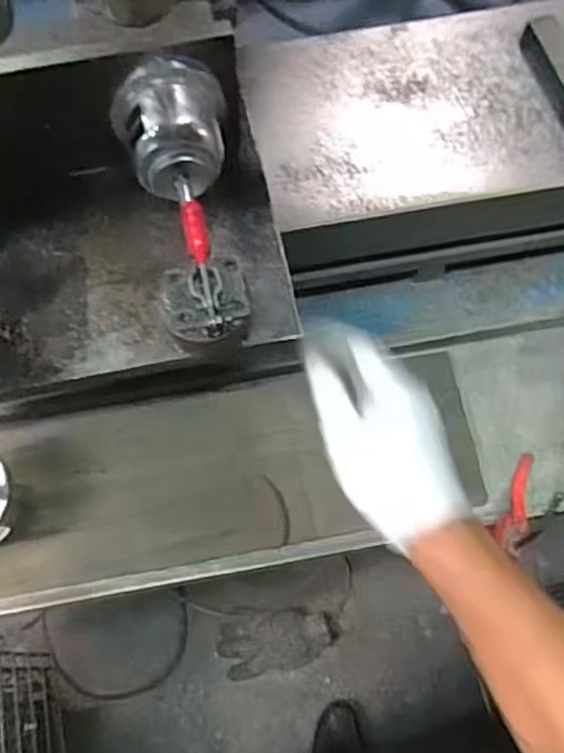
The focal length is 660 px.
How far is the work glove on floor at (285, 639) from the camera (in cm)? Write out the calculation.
Edge pixels: (216, 651), (337, 625)
True span: about 24.3 cm
Apparent span = sqrt((337 - 216)^2 + (651 - 625)^2) = 124 px
Distance from the camera = focal length * true span / apparent span = 660 * 24.3 / 124 = 129.3 cm
